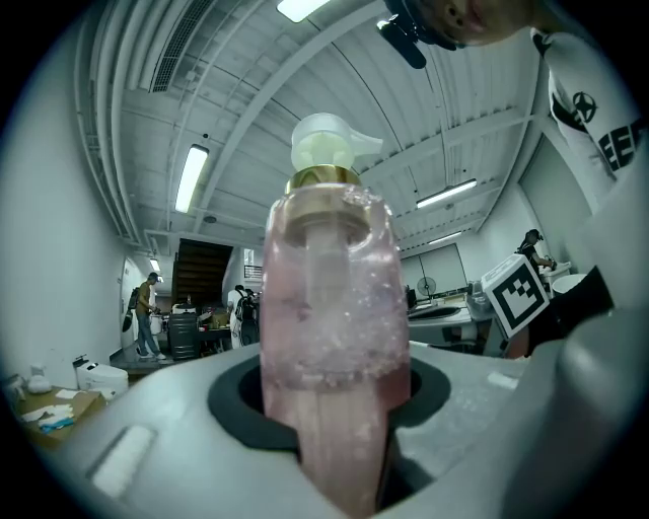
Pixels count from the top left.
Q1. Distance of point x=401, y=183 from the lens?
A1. 231.0 cm.

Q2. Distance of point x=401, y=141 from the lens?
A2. 151.0 cm.

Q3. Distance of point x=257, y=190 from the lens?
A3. 202.6 cm.

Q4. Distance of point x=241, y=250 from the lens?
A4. 338.1 cm.

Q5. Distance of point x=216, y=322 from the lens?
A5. 230.7 cm.

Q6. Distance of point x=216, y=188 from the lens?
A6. 176.5 cm.

